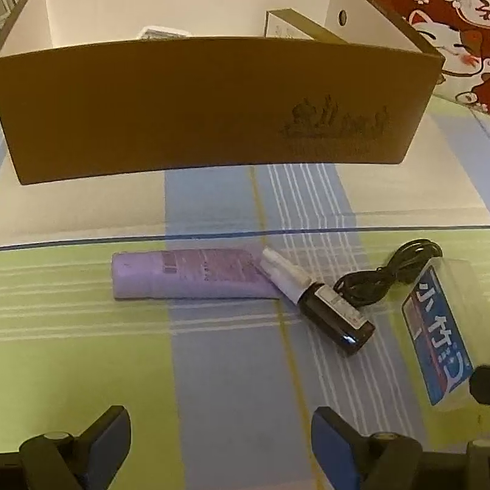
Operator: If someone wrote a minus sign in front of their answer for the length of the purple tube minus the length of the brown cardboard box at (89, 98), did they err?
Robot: no
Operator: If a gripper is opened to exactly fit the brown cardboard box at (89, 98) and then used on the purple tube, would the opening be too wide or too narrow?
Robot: too wide
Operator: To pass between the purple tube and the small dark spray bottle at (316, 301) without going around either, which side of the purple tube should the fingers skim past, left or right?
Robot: right
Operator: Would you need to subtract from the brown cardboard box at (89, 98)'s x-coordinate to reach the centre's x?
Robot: no
